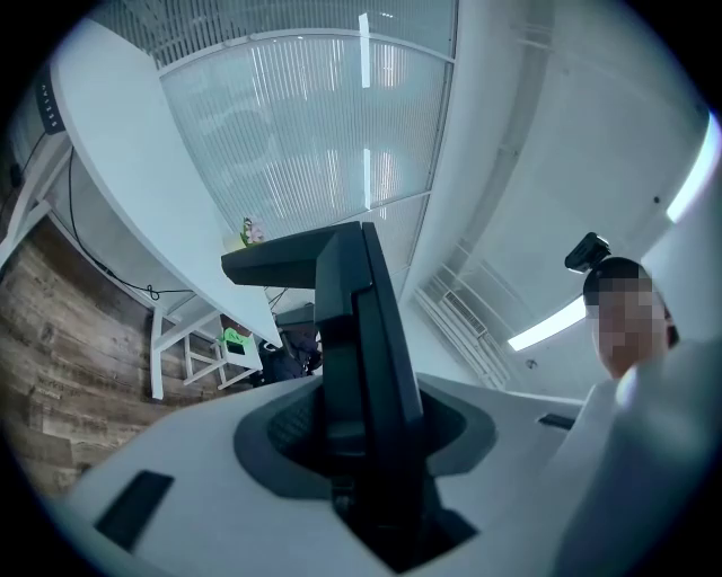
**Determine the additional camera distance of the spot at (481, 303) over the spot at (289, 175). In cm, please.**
Around 179.2 centimetres, I think.

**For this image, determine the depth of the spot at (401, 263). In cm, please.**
Depth: 209.7 centimetres.

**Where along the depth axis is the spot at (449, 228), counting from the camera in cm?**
About 204.4 centimetres.

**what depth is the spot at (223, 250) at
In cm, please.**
Roughly 53.4 centimetres from the viewpoint.

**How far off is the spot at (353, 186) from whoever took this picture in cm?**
It's about 98.9 centimetres away.

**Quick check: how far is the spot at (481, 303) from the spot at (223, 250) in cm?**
roughly 325.5 centimetres

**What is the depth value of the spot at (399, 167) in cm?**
About 104.8 centimetres.

